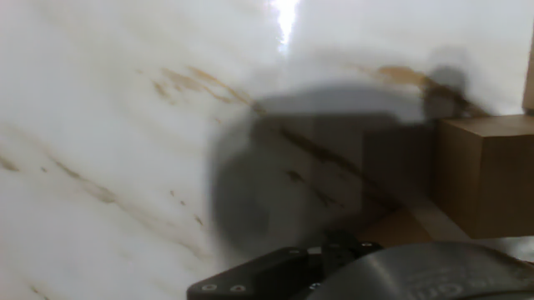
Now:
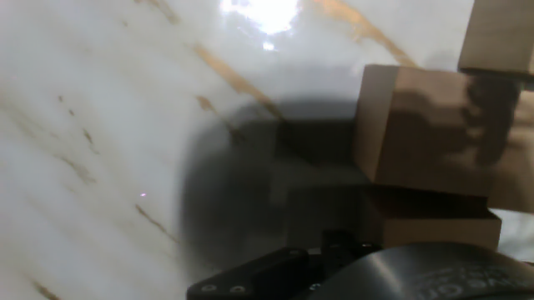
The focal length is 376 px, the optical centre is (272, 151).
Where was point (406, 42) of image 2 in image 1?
[470, 94]
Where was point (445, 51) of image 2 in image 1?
[508, 95]
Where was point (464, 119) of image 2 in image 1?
out of view
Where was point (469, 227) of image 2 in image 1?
out of view
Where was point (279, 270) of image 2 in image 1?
on the gripper
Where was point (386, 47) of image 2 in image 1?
[452, 102]
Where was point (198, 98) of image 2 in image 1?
[289, 173]
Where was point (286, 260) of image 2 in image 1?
on the gripper
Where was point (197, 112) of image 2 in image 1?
[289, 185]
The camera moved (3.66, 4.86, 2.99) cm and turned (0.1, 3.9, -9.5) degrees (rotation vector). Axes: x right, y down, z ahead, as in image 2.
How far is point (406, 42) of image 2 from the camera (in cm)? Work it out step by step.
Match in image 1: (470, 94)
Lens distortion: small
Corrected for the turn = (470, 94) rotated by (-0.1, -3.9, 9.5) degrees = (445, 127)
Parallax in y = 127 - 42 = 85 px
Pixels from centre = 127 - 151 = -24 px
Depth = (focal length · move down - pixels from centre · move ahead) / parallax = (376 · 4.86 - (-24) · 2.99) / 85 = (1827.36 - (-71.76)) / 85 = 1899.12 / 85 = 22.3 cm
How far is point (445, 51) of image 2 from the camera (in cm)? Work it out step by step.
Match in image 1: (508, 95)
Lens distortion: small
Corrected for the turn = (508, 95) rotated by (-0.1, -3.9, 9.5) degrees = (479, 134)
Parallax in y = 134 - 51 = 83 px
Pixels from centre = 134 - 151 = -17 px
Depth = (focal length · move down - pixels from centre · move ahead) / parallax = (376 · 4.86 - (-17) · 2.99) / 83 = (1827.36 - (-50.83)) / 83 = 1878.19 / 83 = 22.6 cm
